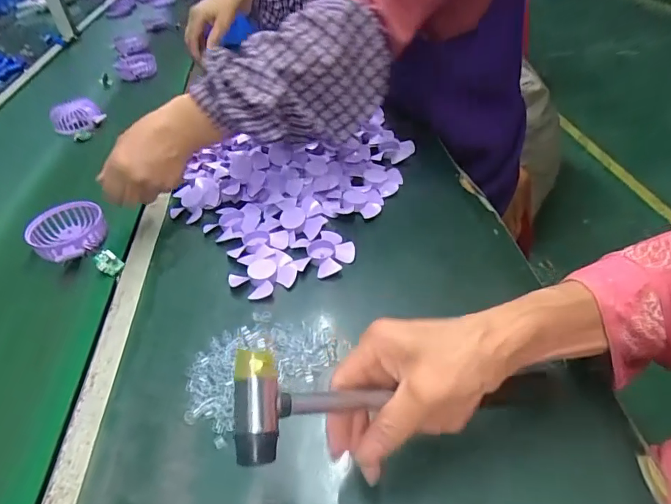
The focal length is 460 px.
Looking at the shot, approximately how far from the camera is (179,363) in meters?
0.416

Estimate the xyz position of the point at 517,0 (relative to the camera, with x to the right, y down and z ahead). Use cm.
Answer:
(30.9, -42.6, 77.7)

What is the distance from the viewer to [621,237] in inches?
56.09

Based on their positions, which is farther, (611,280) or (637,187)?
(637,187)

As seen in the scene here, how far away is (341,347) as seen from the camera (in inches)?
16.30

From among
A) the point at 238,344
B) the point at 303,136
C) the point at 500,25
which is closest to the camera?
the point at 238,344

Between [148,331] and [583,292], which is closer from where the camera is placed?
[583,292]

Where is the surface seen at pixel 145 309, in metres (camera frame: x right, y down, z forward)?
(-0.195, 0.059, 0.471)

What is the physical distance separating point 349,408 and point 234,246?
29.6cm

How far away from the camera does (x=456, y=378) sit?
0.265 meters

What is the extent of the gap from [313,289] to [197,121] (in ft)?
0.744

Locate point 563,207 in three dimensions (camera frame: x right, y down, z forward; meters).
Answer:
(0.714, -0.141, 1.433)

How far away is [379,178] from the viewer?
0.606 metres

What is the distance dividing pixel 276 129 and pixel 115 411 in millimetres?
316

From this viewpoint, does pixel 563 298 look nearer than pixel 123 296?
Yes

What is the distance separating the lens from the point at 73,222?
23.14 inches

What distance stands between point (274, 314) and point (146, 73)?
83.3 cm

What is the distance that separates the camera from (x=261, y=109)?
48.6cm

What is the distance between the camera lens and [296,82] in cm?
50.3

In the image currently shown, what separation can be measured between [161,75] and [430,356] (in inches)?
37.83

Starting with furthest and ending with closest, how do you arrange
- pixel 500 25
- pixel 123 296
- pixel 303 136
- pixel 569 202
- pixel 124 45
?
pixel 569 202 → pixel 124 45 → pixel 500 25 → pixel 303 136 → pixel 123 296

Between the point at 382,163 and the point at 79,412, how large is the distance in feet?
1.531

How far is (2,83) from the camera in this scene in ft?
3.548
